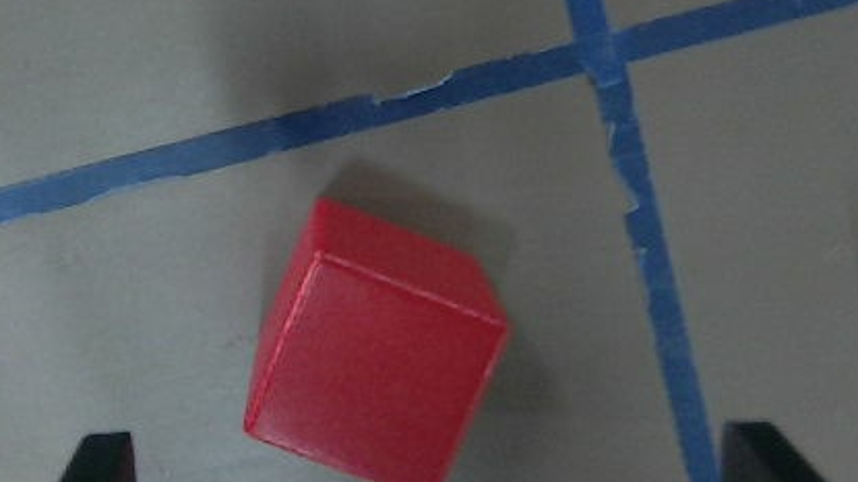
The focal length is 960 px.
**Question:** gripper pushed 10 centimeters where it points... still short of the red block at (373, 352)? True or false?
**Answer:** False.

